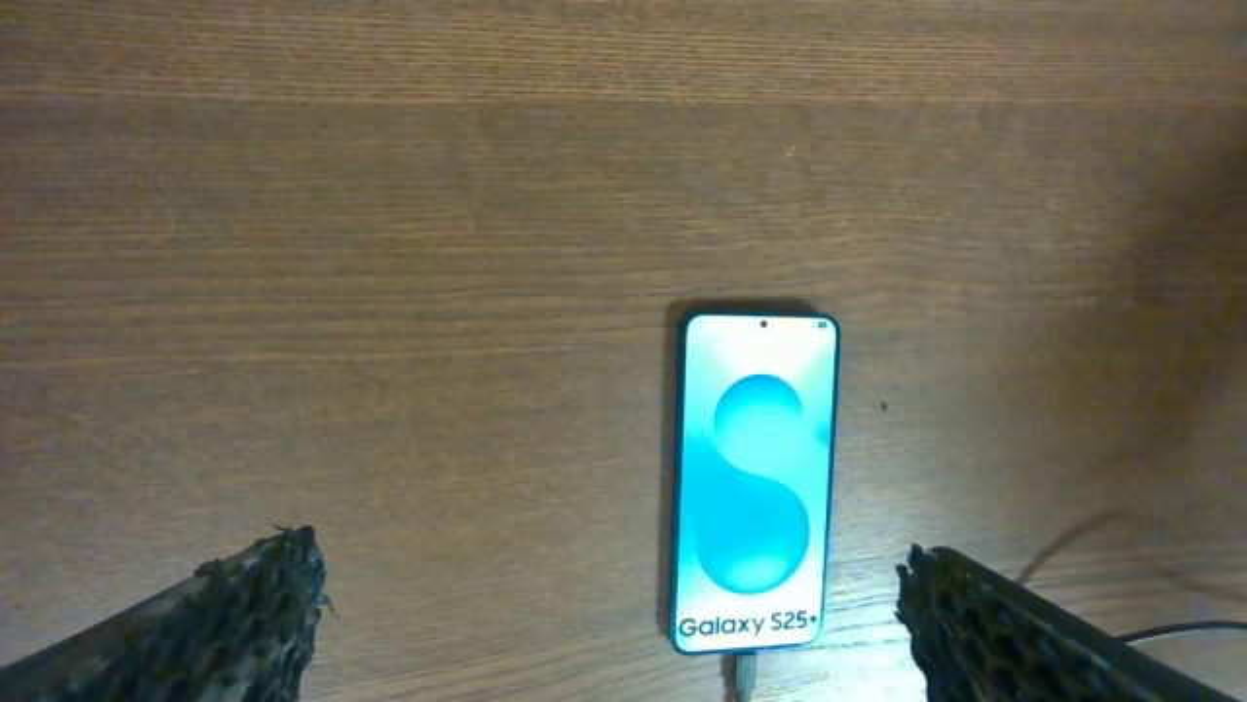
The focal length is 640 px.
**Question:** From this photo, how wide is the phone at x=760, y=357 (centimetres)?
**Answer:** Edge to edge, the phone at x=760, y=357 spans 7.5 centimetres.

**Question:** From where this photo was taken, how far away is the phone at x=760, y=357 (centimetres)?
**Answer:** The phone at x=760, y=357 lies at roughly 28.8 centimetres from the camera.

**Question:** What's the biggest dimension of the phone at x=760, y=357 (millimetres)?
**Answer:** Measured end to end, the phone at x=760, y=357 is approximately 158 millimetres.

